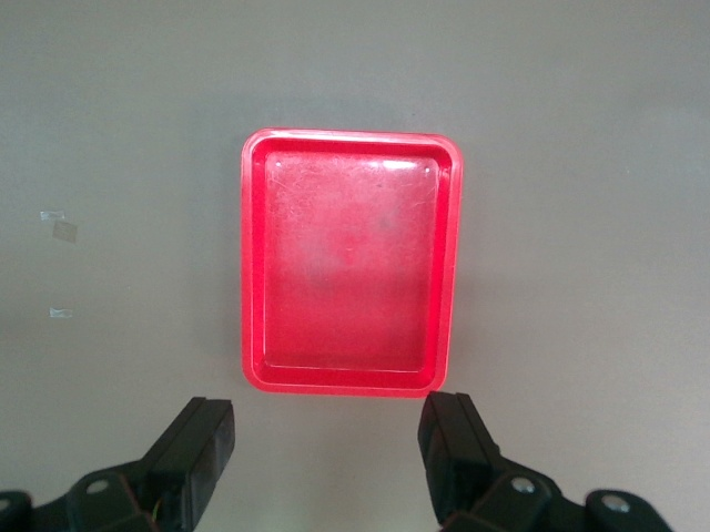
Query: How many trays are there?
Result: One.
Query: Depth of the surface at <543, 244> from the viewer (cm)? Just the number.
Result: 55.4
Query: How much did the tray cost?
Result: I can't tell from the photo.
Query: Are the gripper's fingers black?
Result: Yes, they are.
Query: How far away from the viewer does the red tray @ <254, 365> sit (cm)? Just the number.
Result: 55.6
